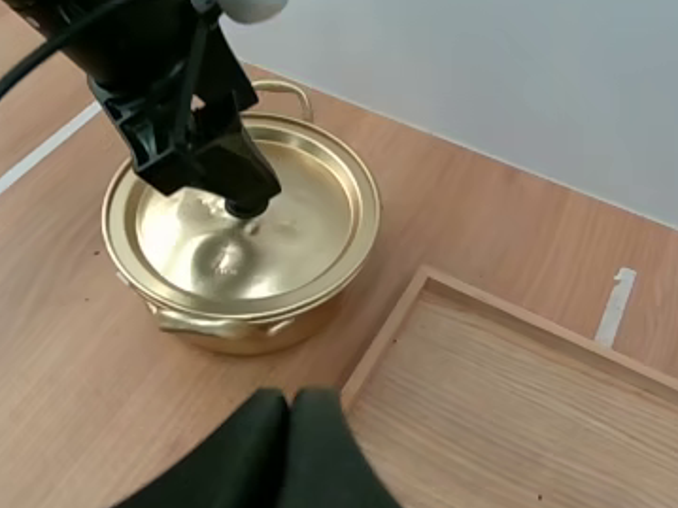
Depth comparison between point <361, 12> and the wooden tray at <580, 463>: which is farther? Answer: point <361, 12>
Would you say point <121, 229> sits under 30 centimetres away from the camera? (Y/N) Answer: N
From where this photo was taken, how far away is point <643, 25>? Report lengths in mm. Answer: 453 millimetres
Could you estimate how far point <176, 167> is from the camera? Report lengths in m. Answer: 0.364 metres
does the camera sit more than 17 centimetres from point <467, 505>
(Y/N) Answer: Y
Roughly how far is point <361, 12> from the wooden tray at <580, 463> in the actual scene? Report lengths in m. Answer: 0.360 metres
